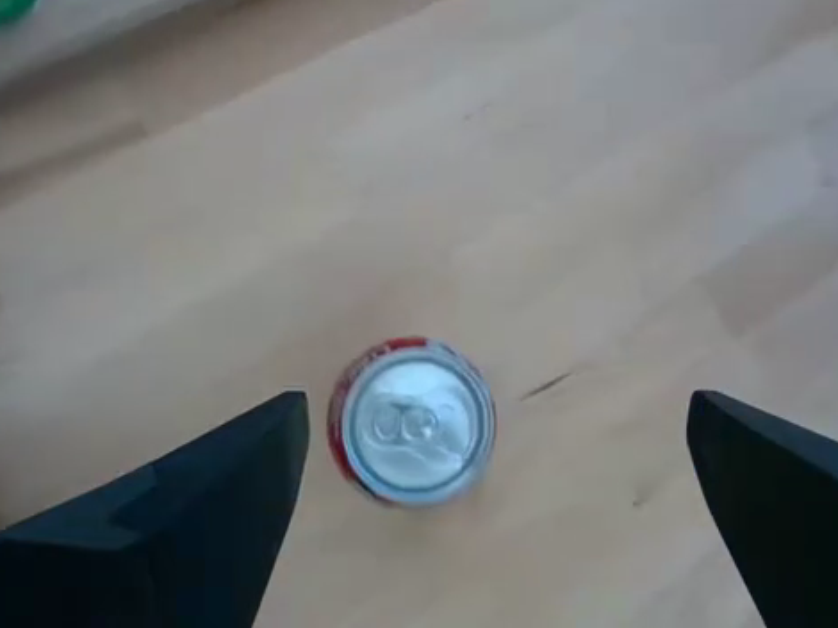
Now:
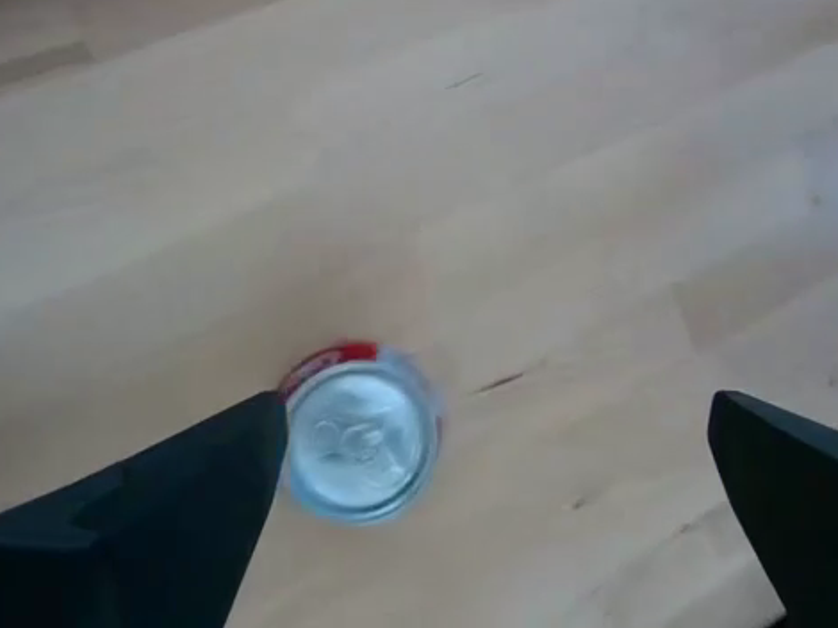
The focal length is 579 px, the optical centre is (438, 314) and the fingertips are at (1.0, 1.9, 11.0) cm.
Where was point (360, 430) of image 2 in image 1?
[416, 413]
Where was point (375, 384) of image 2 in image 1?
[428, 368]
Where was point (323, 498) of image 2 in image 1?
[382, 480]
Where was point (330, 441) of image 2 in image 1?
[388, 425]
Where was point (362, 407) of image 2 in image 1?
[417, 391]
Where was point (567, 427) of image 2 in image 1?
[617, 424]
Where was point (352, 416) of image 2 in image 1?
[408, 400]
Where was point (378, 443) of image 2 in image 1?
[434, 425]
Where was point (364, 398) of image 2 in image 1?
[419, 383]
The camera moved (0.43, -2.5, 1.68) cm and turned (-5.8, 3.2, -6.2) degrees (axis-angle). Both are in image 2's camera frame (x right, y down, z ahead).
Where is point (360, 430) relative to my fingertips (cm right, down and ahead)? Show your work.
In image 1: (416, 413)
Lens distortion: small
Without the rotation = (416, 413) rotated by (5.8, -3.2, 6.2) degrees = (377, 349)
Disparity in y = 349 - 430 = -81 px
Pixels from centre = 349 - 314 = 35 px
Depth = (focal length * move down - pixels from centre * move ahead) / disparity = (579 * (-2.5) - 35 * 1.68) / (-81) = (-1447.5 - 58.8) / (-81) = -1506.3 / (-81) = 18.6 cm
Right of the camera = (x - centre x) * depth / focal length = (360 - 438) * 18.6 / 579 = -2.5 cm
Down from the camera = (y - centre y) * depth / focal length = (430 - 314) * 18.6 / 579 = 3.7 cm
From the fingertips = (right, down, depth) - fingertips = (-2.5, 3.7, 18.6) - (1.0, 1.9, 11.0) = (-3.5, 1.8, 7.6) cm
Between the fingers? no
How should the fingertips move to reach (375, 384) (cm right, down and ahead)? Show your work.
In image 1: (428, 368)
Lens distortion: small
Without the rotation = (428, 368) rotated by (5.8, -3.2, 6.2) degrees = (393, 306)
Disparity in y = 306 - 384 = -78 px
Pixels from centre = 306 - 314 = -8 px
Depth = (focal length * move down - pixels from centre * move ahead) / disparity = (579 * (-2.5) - (-8) * 1.68) / (-78) = (-1447.5 - (-13.44)) / (-78) = -1434.06 / (-78) = 18.4 cm
Right of the camera = (x - centre x) * depth / focal length = (375 - 438) * 18.4 / 579 = -2.0 cm
Down from the camera = (y - centre y) * depth / focal length = (384 - 314) * 18.4 / 579 = 2.2 cm
From the fingertips = (right, down, depth) - fingertips = (-2.0, 2.2, 18.4) - (1.0, 1.9, 11.0) = (-3.0, 0.3, 7.4) cm
Between the fingers? no
